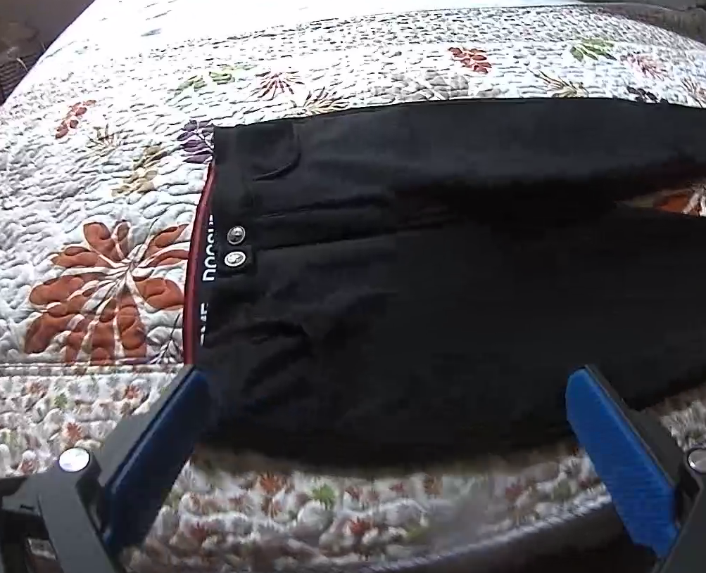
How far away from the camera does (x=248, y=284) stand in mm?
327

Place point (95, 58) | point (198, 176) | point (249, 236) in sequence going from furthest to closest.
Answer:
point (95, 58) → point (198, 176) → point (249, 236)

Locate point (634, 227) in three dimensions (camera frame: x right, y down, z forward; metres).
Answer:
(0.261, -0.051, 0.339)

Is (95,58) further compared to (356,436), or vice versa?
(95,58)

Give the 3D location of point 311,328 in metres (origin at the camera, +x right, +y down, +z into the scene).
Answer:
(-0.029, 0.029, 0.299)

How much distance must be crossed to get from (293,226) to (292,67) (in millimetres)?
331

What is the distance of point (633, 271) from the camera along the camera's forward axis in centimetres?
31.6

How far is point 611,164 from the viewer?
1.223 feet

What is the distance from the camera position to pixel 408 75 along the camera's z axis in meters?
0.515

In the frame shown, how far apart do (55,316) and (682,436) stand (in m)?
0.525

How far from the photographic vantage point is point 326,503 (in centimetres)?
24.6

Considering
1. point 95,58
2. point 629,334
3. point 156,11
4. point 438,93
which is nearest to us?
point 629,334

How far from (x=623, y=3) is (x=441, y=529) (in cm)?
101.3

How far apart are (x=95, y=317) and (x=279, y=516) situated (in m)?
0.220

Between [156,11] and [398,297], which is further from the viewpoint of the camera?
[156,11]

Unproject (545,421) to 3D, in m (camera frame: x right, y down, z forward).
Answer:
(0.125, 0.092, 0.257)

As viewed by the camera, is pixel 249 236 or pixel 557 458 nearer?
pixel 557 458

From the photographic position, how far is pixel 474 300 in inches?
12.17

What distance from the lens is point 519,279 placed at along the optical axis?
318mm

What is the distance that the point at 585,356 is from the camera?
0.279m

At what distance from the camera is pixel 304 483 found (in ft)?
0.832

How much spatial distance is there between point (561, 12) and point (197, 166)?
2.427 ft

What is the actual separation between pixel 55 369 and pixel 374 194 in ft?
1.040
